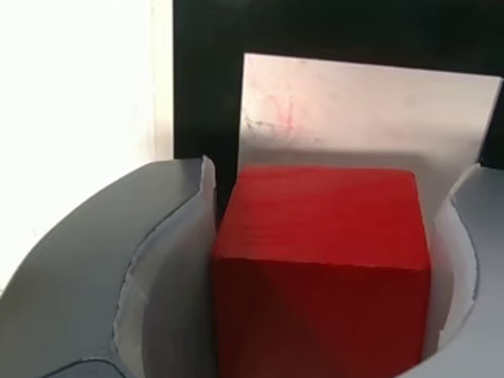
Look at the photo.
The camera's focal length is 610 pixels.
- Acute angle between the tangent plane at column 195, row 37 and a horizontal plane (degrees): 0 deg
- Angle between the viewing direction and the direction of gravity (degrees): 32 deg
